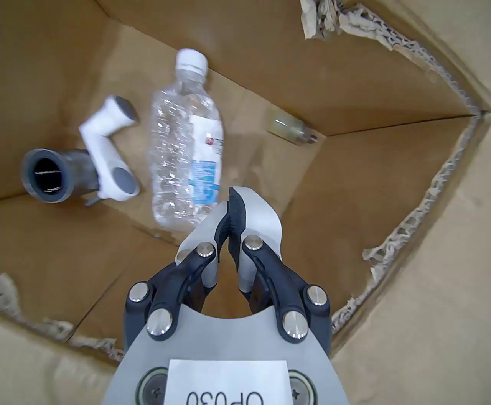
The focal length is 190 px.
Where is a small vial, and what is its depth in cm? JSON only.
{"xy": [291, 128], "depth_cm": 20.3}
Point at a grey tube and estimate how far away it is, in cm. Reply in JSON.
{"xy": [46, 176], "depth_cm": 17.1}
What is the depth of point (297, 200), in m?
0.23
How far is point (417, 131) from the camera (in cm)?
10.9
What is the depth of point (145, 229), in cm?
24.2
